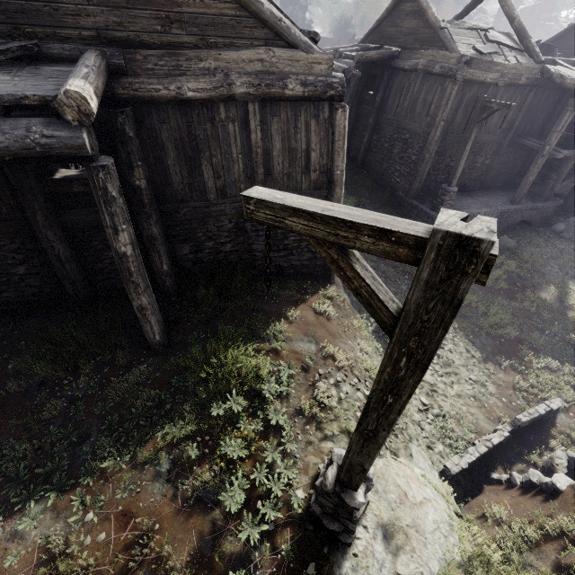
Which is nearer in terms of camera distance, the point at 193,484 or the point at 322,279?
the point at 193,484

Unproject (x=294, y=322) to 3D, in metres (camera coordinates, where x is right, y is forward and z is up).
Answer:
(0.18, 7.52, -0.93)

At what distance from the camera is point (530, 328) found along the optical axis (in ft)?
37.1

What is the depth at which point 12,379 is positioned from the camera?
5887 mm

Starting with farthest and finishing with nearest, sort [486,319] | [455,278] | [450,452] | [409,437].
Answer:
[486,319]
[450,452]
[409,437]
[455,278]

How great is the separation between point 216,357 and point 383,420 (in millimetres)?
4610

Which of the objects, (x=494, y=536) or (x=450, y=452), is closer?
(x=494, y=536)

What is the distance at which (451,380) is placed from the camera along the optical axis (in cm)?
920

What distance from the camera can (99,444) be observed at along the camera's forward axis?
492 centimetres

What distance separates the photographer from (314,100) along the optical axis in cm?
643

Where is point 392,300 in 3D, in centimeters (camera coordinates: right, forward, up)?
(74, 202, -9)

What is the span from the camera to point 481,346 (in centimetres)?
1037

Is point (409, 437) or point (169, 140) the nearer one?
point (169, 140)

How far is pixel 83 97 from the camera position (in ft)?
12.3

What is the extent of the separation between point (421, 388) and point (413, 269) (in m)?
5.66

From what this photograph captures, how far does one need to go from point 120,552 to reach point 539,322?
14.8 m

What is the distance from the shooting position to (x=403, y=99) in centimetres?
1503

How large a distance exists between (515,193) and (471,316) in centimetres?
890

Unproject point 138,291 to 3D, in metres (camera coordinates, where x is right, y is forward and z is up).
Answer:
(-2.87, 5.55, -0.08)

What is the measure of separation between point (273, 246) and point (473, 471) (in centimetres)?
784

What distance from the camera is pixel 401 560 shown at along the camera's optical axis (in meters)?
4.12

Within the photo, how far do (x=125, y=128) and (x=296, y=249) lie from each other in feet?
16.4

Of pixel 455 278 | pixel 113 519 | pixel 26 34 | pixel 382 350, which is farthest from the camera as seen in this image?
pixel 382 350
